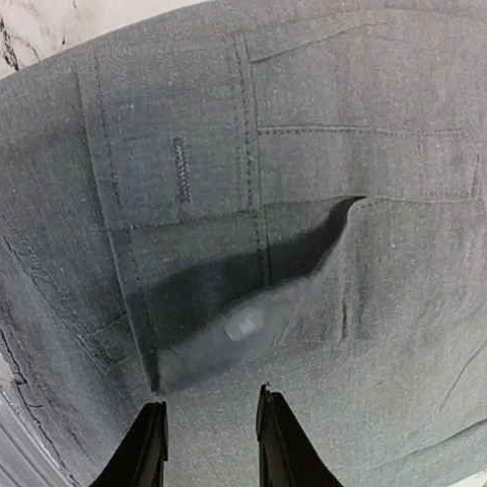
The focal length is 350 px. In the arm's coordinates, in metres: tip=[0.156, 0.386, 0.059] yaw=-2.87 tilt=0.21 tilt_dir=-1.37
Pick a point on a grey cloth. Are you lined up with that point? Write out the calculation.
Grey cloth: at (224, 198)
Going straight down, the gripper lands at: (200, 349)
Error right in the image: about 0.009 m
Error up in the image: about 0.059 m
Image right, in the arm's axes = (cos(yaw), sin(yaw)) = (cos(-2.87), sin(-2.87)) = (-0.963, -0.268)
Image up, in the arm's axes = (-sin(yaw), cos(yaw)) = (0.268, -0.963)
Move = error right * image right + error up * image up = 0.009 * (-0.963, -0.268) + 0.059 * (0.268, -0.963) = (0.007, -0.059) m
Goal = tip + move = (0.156, 0.386) + (0.007, -0.059) = (0.163, 0.327) m
Distance to move = sqrt(0.007^2 + (-0.059)^2) = 0.059 m
Lined up (within 0.02 m)? 0.059 >= 0.02, so no
